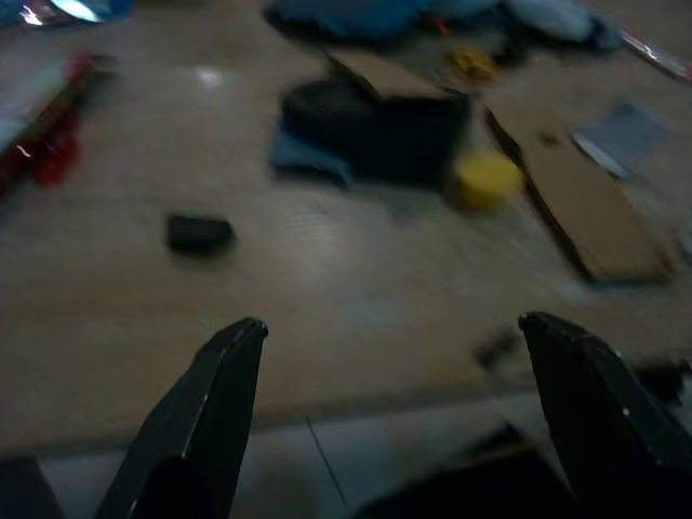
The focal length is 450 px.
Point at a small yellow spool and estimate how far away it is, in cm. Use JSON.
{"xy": [489, 178], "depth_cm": 23.6}
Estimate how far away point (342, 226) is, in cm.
23.0
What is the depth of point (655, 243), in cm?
22.2
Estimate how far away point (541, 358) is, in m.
0.098
